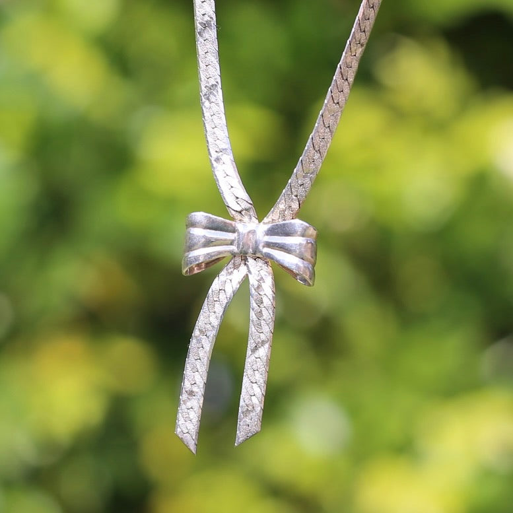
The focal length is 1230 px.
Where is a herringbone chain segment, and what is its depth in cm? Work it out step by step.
Pixel: (205, 350)
Edges: (180, 438), (233, 257)
Size in pixels = √((233 - 180)² + (438 - 257)²) = 189 px
Real size ≈ 3.2 cm
Distance = focal length × real size / size in pixels = 1230 × 3.2 / 189 = 20.8 cm
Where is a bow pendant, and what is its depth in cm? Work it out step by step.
Pixel: (221, 293)
Edges: (193, 451), (257, 224)
Size in pixels = √((257 - 193)² + (451 - 224)²) = 236 px
Real size ≈ 4.0 cm
Distance = focal length × real size / size in pixels = 1230 × 4.0 / 236 = 20.8 cm
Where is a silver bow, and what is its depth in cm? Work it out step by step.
Pixel: (250, 243)
Edges: (185, 238), (316, 251)
Size in pixels = √((316 - 185)² + (251 - 238)²) = 132 px
Real size ≈ 2.2 cm
Distance = focal length × real size / size in pixels = 1230 × 2.2 / 132 = 20.5 cm
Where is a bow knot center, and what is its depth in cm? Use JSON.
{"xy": [248, 239], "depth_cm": 20.7}
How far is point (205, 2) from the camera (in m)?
0.21
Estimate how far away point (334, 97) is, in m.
0.20
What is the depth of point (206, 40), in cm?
21.2
